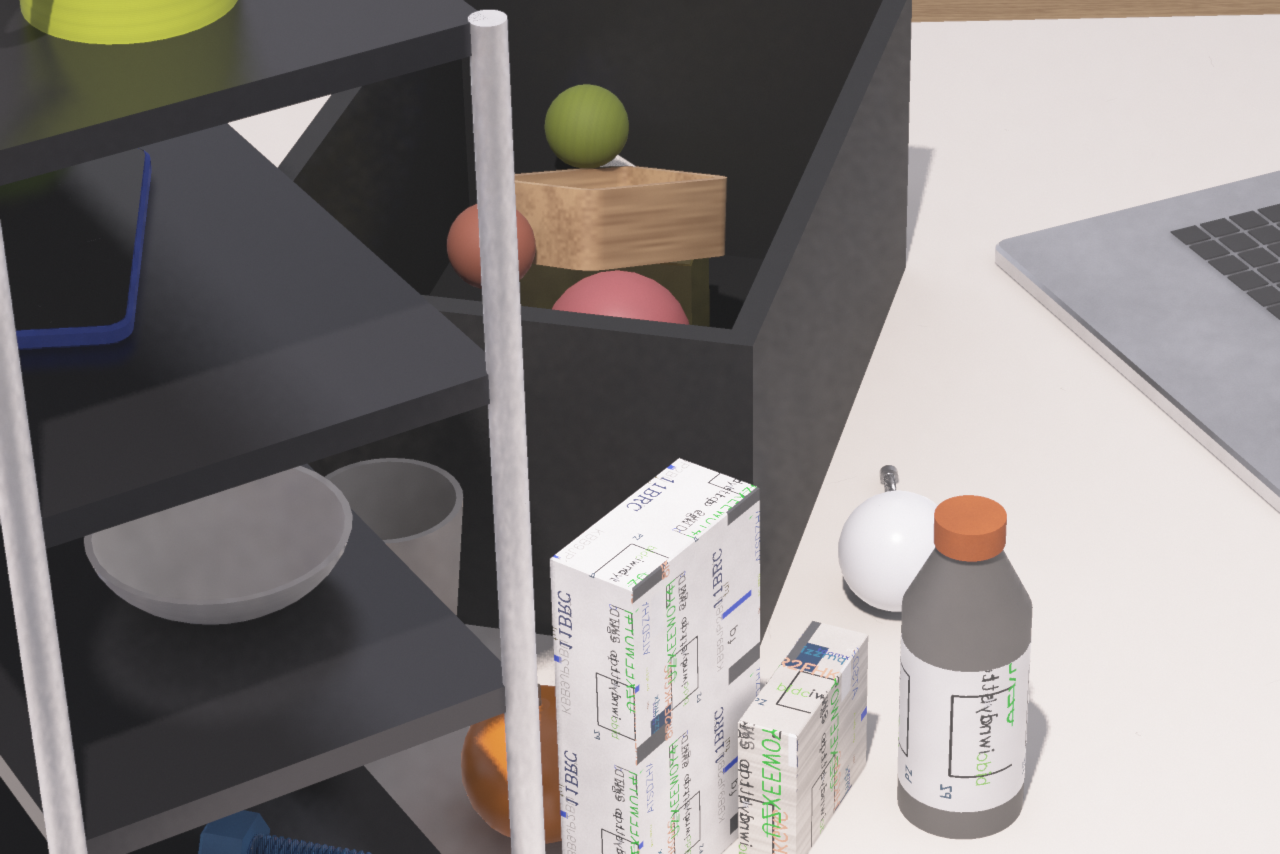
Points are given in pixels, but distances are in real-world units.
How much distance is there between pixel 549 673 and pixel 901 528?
6.91 inches

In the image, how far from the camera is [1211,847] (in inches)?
56.71

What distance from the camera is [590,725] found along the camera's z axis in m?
1.364

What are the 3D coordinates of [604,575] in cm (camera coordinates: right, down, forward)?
(-1.4, 5.8, 132.1)

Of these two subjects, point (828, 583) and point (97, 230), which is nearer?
point (97, 230)

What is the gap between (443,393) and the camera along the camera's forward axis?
1213mm

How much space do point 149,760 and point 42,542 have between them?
0.473ft

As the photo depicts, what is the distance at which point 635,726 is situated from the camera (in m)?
1.348

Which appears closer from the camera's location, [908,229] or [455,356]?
[455,356]

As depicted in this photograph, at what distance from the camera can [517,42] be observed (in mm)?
1844

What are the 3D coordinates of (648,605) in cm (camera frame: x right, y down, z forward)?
(0.3, 7.0, 132.7)

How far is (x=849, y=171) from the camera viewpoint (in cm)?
165.8

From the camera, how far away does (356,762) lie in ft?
4.171

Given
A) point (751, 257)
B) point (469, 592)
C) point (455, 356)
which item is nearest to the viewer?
point (455, 356)

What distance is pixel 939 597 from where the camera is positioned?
1.396 m

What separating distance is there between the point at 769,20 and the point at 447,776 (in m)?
0.505

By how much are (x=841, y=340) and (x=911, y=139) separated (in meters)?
0.340
